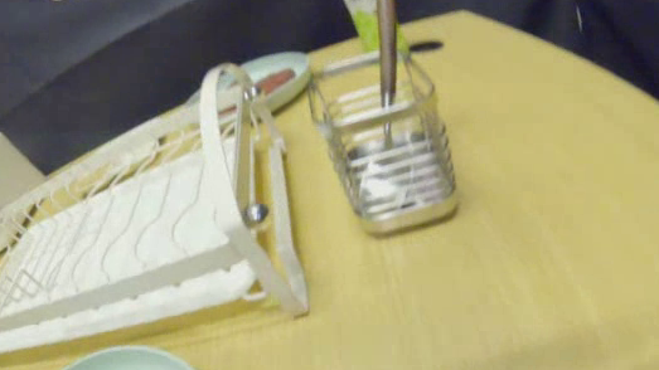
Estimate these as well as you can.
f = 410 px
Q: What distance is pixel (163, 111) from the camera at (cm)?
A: 79.4 centimeters
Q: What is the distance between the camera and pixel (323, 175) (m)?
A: 0.376 meters
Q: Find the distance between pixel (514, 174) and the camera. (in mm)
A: 302 millimeters
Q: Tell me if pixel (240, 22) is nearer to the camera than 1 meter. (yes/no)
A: yes
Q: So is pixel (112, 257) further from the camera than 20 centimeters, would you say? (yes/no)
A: yes
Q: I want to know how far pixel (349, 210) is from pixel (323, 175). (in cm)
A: 6.4 centimeters
